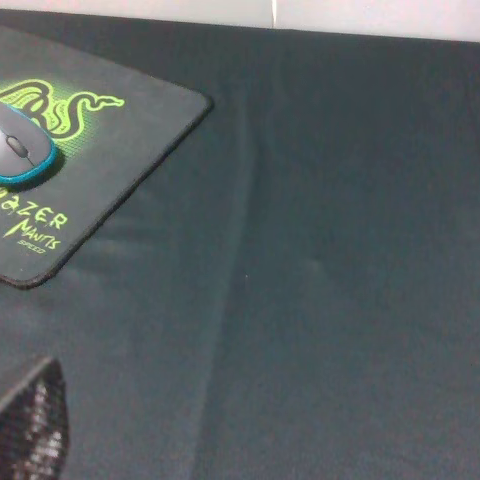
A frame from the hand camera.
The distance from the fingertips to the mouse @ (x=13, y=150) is 43.3 centimeters.
